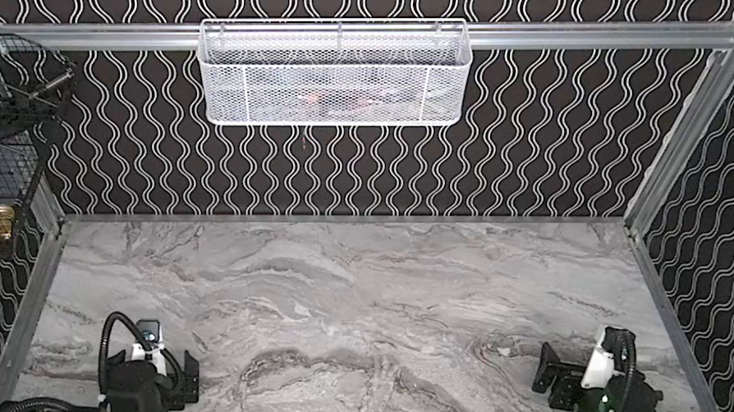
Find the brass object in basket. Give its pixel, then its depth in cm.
(2, 212), 82.6 cm
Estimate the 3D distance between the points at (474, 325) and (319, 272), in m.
0.293
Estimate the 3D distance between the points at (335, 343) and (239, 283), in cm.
21.9
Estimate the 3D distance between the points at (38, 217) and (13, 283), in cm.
16.5
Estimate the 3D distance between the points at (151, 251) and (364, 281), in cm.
41.0
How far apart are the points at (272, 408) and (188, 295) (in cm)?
27.6
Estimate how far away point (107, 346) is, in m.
0.715
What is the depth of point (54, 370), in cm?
100.9
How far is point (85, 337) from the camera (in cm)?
105.1
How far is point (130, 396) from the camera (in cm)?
73.1
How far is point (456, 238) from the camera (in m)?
1.199
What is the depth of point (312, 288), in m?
1.113
